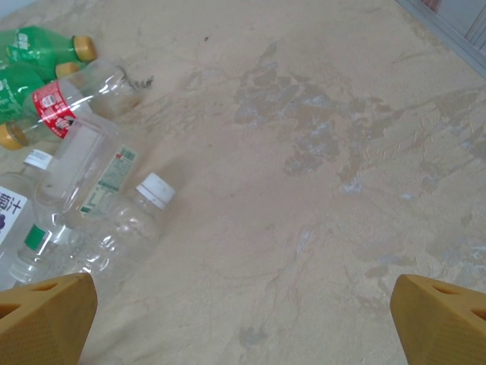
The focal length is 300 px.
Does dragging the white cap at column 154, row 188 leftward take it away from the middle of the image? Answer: yes
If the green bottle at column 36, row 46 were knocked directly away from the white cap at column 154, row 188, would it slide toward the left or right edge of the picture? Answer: left
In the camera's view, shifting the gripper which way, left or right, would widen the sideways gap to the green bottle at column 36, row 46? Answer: right
